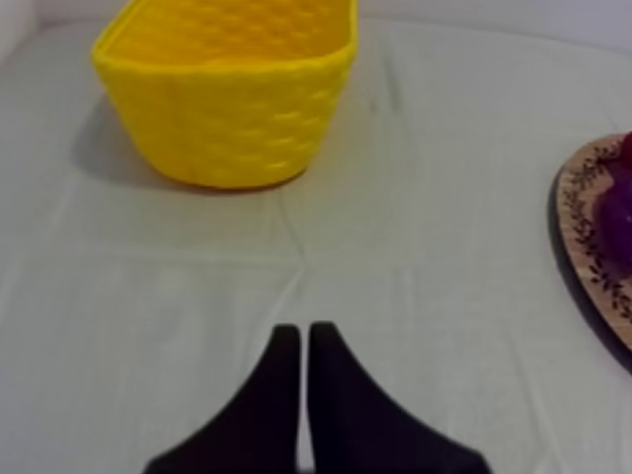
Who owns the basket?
Can't tell from the photo.
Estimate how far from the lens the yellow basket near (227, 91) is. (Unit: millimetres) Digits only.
339
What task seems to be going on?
A gripper seems to be moving over a table, perhaps to pick up or place something.
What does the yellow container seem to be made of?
It seems to be made of plastic.
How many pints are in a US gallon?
There are 8 pints in a US gallon.
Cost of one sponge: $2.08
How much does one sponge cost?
One sponge costs $2.08.
